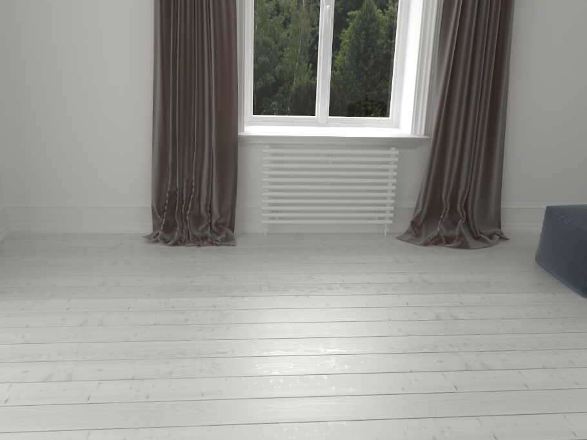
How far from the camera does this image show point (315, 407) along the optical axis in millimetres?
2088

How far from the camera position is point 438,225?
3.77 m

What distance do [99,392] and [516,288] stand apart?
2207mm

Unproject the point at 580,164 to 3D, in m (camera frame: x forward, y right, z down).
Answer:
(3.99, 2.00, -0.39)

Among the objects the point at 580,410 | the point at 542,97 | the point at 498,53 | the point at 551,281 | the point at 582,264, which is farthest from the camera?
the point at 542,97

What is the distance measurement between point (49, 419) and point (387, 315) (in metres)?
1.55

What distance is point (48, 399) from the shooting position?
2079 millimetres

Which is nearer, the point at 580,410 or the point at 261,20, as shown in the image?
the point at 580,410

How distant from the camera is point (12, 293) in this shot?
2.88m

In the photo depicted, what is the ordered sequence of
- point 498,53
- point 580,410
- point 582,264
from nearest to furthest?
point 580,410, point 582,264, point 498,53

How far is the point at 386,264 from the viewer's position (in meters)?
3.42

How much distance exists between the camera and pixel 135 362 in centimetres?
233

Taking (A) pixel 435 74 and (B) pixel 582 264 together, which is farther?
(A) pixel 435 74

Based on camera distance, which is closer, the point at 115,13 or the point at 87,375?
the point at 87,375

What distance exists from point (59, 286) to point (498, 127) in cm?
282

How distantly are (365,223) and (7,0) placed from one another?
2.58 m

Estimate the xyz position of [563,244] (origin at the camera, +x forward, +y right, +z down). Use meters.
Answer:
(3.14, 1.48, 0.14)

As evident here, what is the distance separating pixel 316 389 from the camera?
2194 millimetres

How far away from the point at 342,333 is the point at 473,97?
6.15 ft

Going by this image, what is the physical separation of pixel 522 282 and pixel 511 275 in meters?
0.09

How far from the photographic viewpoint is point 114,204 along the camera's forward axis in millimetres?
3737

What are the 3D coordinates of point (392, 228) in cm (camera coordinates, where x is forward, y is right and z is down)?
(398, 69, 6)

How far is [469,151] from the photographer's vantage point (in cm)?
369
